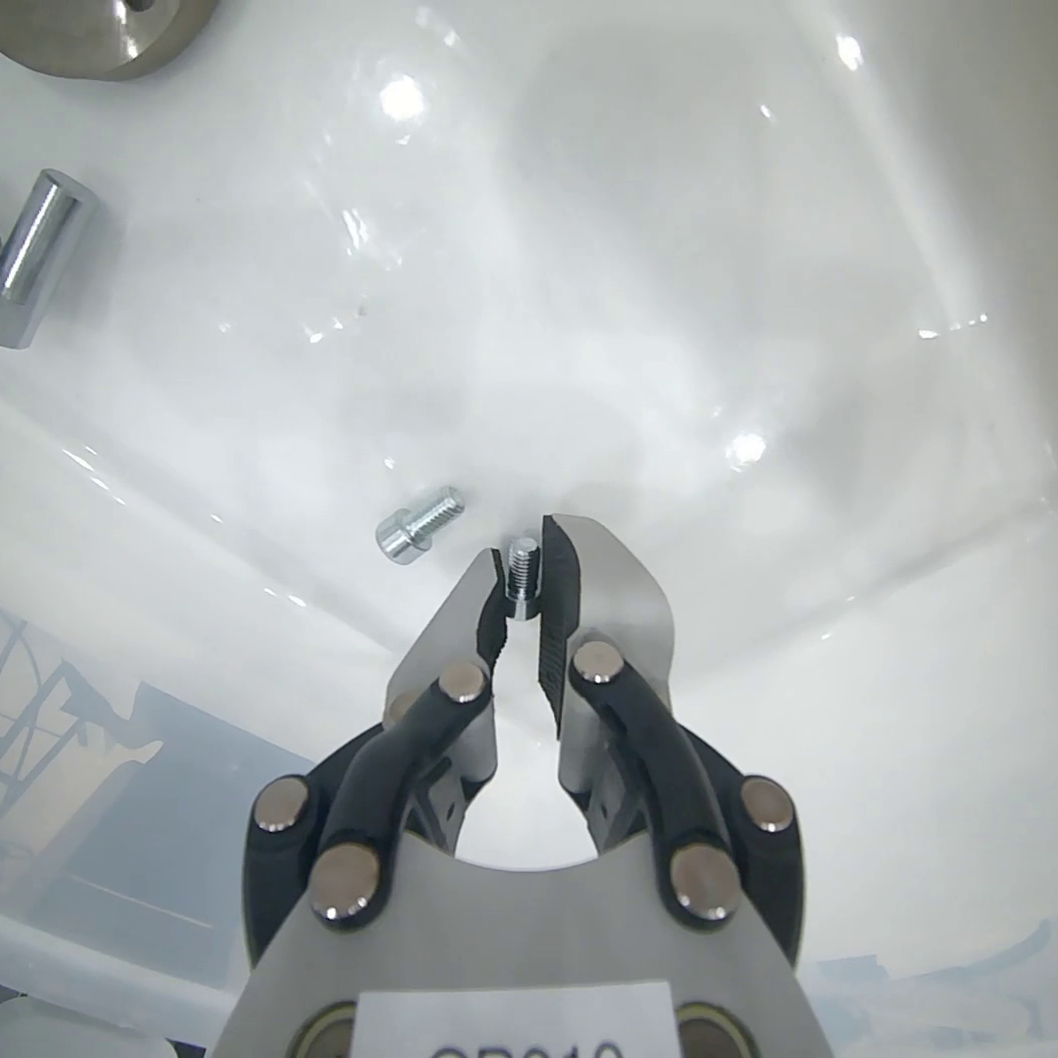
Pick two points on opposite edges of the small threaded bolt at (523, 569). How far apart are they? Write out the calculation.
Actual size ≈ 2.2 cm
Opposite edges: (522, 620), (524, 535)
Size in the image = sqrt((524 - 522)^2 + (620 - 535)^2) = 85 px
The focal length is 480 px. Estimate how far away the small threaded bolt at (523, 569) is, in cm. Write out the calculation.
Distance from the camera = focal length * actual size / size in the image = 480 * 2.2 / 85 = 12.4 cm
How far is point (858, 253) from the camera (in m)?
0.084
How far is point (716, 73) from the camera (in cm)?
7.0
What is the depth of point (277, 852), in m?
0.063
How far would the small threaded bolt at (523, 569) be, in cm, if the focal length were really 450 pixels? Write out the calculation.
Distance from the camera = focal length * actual size / size in the image = 450 * 2.2 / 85 = 11.6 cm
